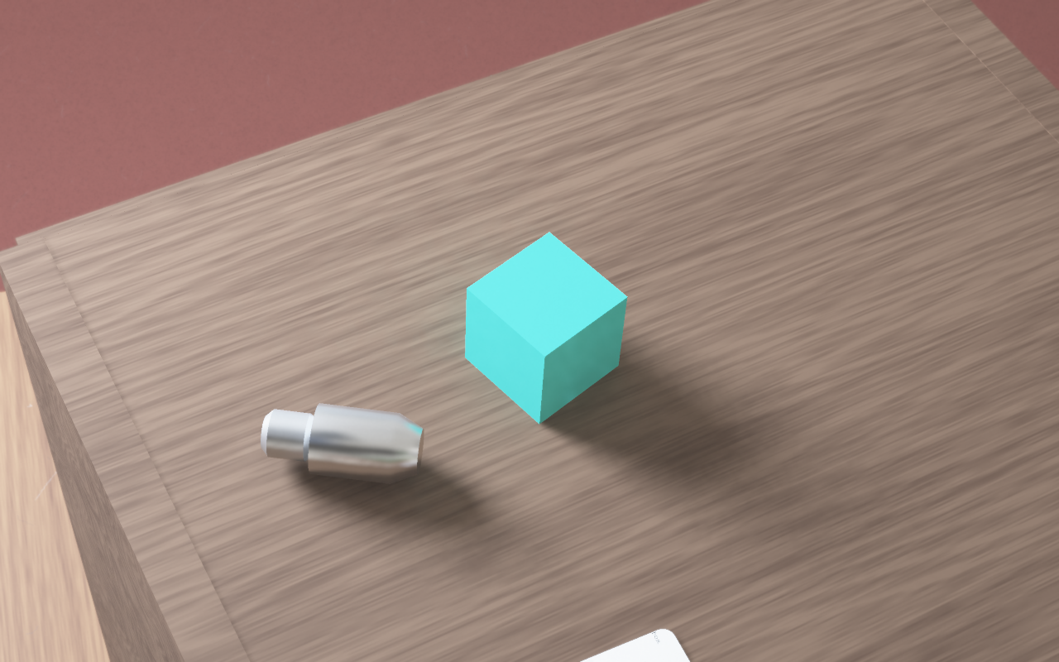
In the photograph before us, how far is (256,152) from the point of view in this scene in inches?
71.81

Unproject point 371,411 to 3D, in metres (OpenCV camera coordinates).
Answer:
(-0.042, 0.022, 0.503)

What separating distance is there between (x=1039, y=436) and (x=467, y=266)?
173mm

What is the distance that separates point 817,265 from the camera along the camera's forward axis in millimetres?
565

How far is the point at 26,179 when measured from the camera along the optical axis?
178.9 cm

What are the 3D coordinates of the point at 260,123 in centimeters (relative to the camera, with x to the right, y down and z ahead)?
(-26.7, -20.5, 184.8)

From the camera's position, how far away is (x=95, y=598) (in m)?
0.696

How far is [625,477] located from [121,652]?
0.248 m

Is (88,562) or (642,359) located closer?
(642,359)

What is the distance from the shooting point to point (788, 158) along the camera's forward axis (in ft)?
1.942

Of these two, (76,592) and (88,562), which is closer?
(88,562)

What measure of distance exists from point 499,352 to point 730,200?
104mm

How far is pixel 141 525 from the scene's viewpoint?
0.498 m

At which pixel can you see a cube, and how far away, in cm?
(544, 327), 50.6 cm

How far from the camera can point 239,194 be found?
0.573 meters

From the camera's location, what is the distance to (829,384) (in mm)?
537

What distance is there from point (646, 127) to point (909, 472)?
0.485 ft

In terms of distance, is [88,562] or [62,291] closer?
[62,291]
